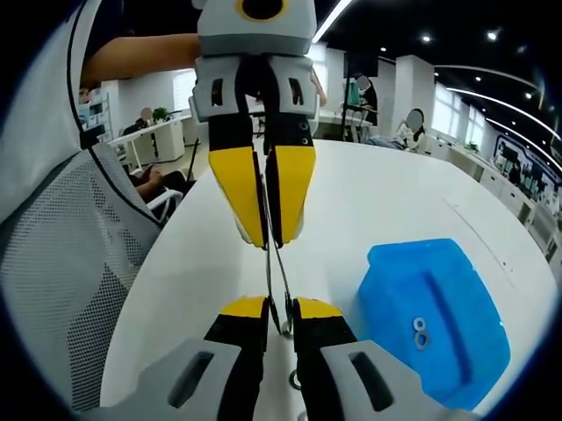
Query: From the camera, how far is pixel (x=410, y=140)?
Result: 164.7 centimeters
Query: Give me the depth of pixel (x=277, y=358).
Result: 11.0 centimeters
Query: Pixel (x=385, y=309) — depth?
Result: 10.6 centimeters
